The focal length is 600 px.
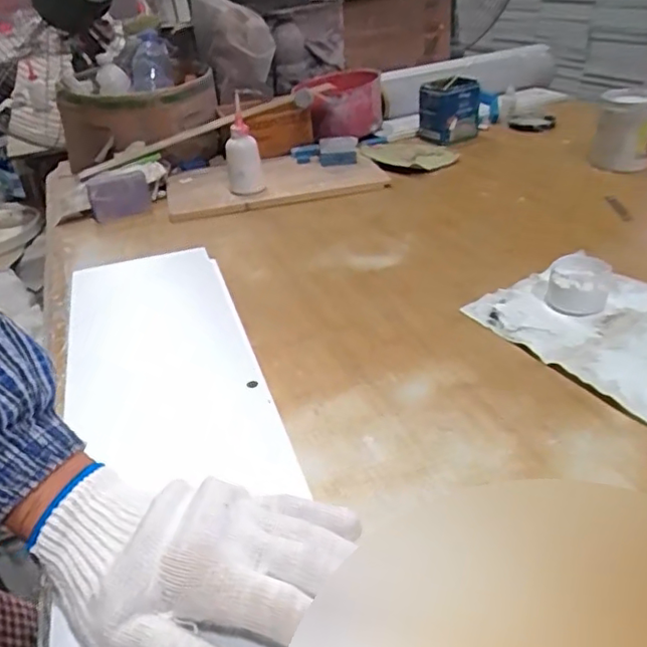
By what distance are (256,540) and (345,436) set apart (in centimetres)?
26.3

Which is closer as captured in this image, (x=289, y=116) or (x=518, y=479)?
(x=518, y=479)

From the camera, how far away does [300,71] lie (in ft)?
4.93

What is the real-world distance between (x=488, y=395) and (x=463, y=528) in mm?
167

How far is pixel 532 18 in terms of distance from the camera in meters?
2.07

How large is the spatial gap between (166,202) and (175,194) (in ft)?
0.11

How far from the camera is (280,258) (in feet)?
2.95

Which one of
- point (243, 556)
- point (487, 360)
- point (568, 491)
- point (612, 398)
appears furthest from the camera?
point (487, 360)

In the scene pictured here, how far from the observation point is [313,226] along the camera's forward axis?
101.5 cm

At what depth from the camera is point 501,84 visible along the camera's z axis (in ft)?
4.76

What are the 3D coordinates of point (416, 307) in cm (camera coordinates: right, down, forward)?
(11.3, -1.9, 73.3)

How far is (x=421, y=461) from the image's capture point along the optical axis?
20.17 inches

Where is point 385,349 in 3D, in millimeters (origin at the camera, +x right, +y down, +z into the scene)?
(68, 28, 661)

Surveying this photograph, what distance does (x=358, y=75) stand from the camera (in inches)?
52.68

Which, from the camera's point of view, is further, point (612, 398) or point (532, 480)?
point (612, 398)

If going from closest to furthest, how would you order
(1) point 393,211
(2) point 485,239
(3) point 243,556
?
(3) point 243,556
(2) point 485,239
(1) point 393,211

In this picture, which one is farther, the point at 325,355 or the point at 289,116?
the point at 289,116

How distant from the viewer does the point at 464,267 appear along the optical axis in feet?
2.62

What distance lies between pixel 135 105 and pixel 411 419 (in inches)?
37.38

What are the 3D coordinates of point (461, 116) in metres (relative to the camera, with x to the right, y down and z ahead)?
(0.290, -0.435, 1.260)

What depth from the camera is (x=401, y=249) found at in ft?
2.92

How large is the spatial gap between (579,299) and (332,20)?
1.13m

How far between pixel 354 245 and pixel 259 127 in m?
0.46
